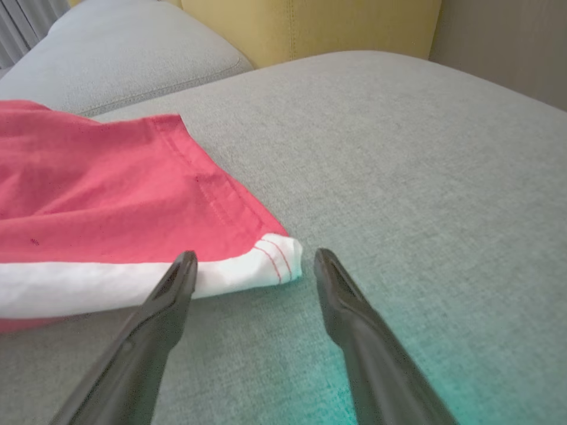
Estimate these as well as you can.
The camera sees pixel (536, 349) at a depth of 103mm.
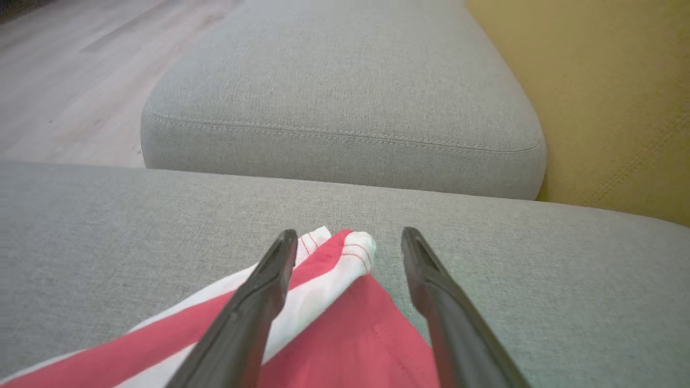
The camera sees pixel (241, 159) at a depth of 320mm.
